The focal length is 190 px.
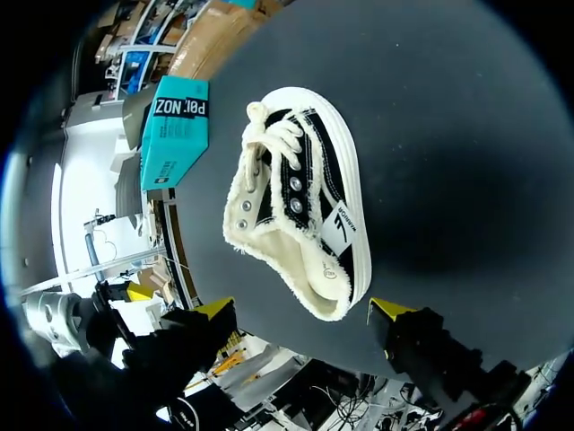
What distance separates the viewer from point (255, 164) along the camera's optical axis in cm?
16.6

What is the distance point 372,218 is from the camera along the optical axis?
0.183m

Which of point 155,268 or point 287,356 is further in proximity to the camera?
point 287,356

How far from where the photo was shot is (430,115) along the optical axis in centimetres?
12.1

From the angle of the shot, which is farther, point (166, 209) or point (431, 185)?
point (166, 209)

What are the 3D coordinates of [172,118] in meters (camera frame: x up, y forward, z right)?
(0.247, 0.295, -0.281)

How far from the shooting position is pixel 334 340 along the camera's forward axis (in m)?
0.240

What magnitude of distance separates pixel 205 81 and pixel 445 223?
605 millimetres

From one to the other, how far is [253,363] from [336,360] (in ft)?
5.300

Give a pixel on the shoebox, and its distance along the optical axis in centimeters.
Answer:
(177, 127), 30.8 centimeters

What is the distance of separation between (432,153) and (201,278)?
0.651m

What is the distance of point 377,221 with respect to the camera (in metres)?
0.181

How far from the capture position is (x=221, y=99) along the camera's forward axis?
1.084ft

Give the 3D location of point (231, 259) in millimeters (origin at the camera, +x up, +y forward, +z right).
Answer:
(-63, 376, -141)

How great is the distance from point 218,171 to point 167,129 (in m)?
0.161

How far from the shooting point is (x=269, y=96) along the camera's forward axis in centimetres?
17.2

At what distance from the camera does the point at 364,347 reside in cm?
20.8

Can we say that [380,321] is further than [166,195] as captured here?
No
